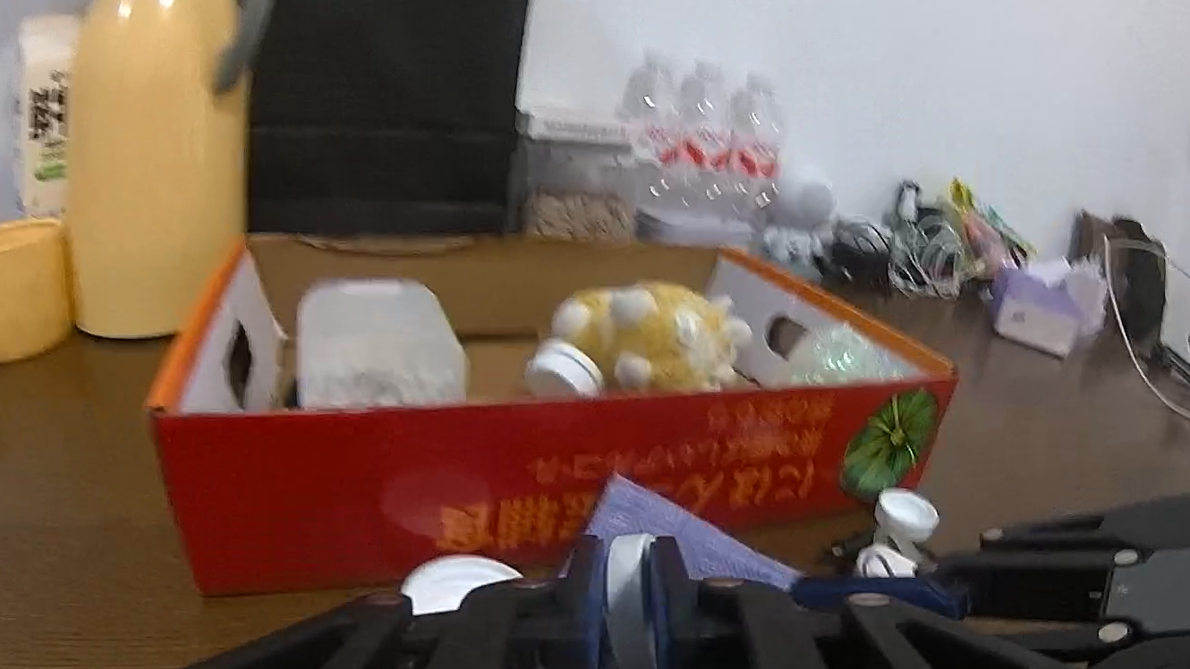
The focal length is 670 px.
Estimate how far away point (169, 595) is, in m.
0.183
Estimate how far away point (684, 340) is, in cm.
29.9
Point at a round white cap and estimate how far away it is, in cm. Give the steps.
Position in the image: (559, 369)
Endpoints: (525, 368), (598, 368)
Span in the image = 598 - 525 = 73 px
Actual span ≈ 3.6 cm
Distance from the camera = focal length · actual span / span in the image = 670 · 3.6 / 73 = 33.0 cm
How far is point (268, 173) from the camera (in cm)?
47.5
